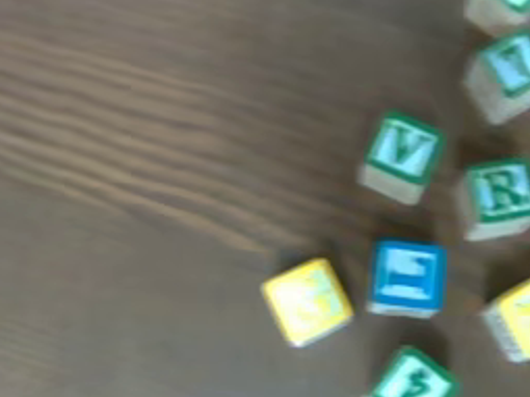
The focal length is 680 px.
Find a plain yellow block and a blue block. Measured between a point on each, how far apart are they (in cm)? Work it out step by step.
Plain yellow block: at (304, 292), depth ≈ 30.7 cm
Blue block: at (410, 262), depth ≈ 31.0 cm
Gap in the image plane ≈ 5.0 cm
Depth gap = 31.0 - 30.7 = 0.3 cm
Total distance = sqrt(gap in the image plane^2 + depth gap^2) = sqrt(5.0^2 + 0.3^2) = 5.0 cm
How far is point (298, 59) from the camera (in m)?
0.359
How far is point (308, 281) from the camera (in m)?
0.307
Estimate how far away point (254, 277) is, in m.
0.339
